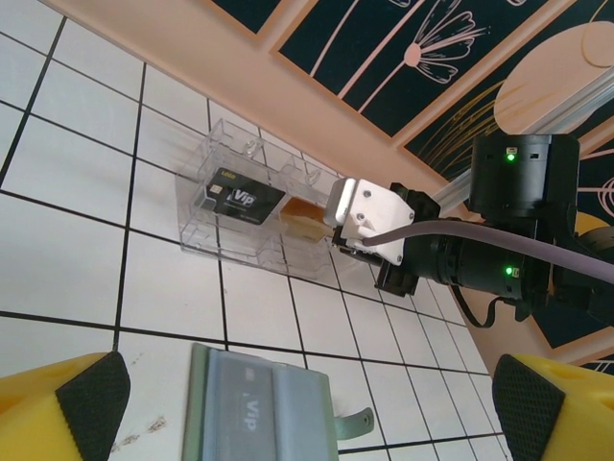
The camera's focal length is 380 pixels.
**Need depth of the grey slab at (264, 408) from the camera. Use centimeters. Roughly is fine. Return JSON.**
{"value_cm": 33}

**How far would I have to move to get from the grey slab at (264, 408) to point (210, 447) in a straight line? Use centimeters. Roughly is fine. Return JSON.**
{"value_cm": 6}

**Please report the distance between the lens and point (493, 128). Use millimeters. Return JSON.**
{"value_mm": 825}

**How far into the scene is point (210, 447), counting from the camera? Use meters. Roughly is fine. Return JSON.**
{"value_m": 0.28}

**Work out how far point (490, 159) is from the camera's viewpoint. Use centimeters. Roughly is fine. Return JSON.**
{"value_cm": 28}

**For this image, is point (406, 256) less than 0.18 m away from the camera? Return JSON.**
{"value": false}

